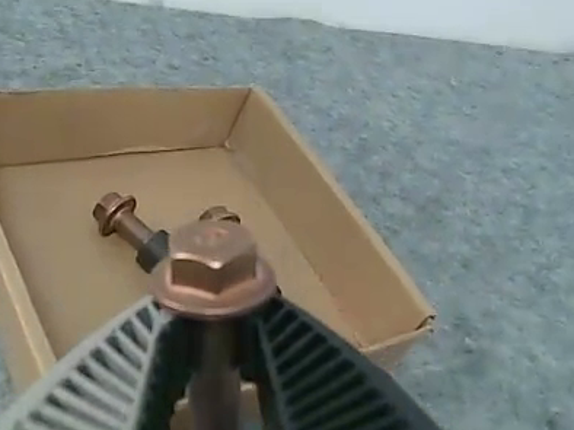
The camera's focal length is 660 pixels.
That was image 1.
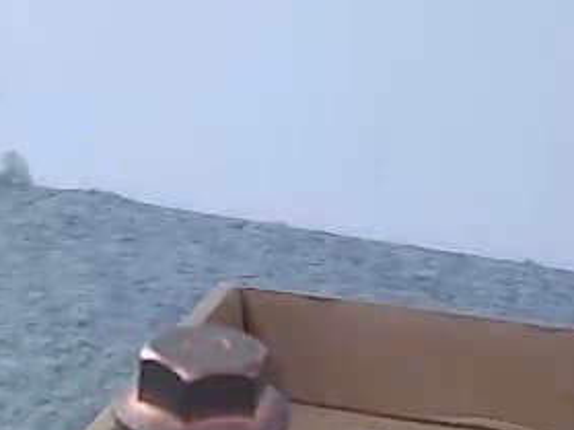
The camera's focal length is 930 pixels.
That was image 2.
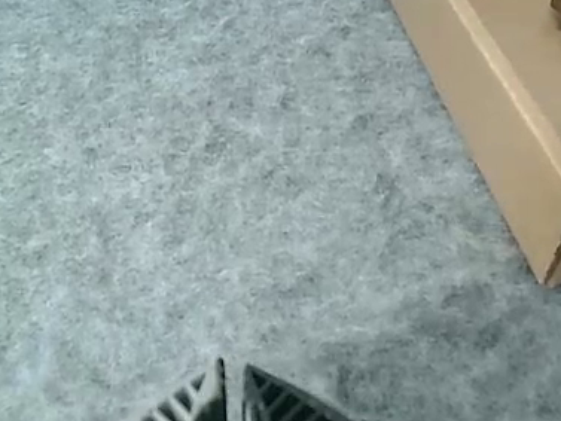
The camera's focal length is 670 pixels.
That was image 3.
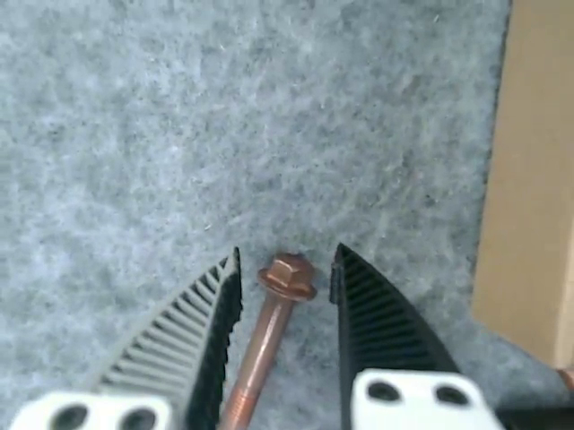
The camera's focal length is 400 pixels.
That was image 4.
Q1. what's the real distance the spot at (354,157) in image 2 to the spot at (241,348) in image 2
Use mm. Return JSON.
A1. {"answer_mm": 333}

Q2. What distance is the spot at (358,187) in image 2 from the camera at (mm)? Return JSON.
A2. {"answer_mm": 449}

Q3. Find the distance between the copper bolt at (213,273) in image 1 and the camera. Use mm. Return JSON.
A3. {"answer_mm": 112}

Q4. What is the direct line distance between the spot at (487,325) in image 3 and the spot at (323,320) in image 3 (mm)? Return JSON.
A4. {"answer_mm": 44}

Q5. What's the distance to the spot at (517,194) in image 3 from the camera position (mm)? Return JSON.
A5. {"answer_mm": 181}

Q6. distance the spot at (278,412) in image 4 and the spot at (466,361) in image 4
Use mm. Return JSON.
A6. {"answer_mm": 68}

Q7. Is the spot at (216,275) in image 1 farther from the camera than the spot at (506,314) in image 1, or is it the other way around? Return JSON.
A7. {"answer": "spot at (506,314) in image 1"}

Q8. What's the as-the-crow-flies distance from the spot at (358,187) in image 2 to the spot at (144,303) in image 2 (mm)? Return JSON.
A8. {"answer_mm": 127}

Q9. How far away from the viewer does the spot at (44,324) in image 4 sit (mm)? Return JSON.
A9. {"answer_mm": 130}

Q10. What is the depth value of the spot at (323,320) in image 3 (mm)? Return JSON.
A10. {"answer_mm": 180}

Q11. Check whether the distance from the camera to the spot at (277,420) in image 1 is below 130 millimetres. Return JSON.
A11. {"answer": true}

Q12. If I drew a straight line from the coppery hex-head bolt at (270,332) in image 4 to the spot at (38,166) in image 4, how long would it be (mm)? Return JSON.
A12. {"answer_mm": 87}

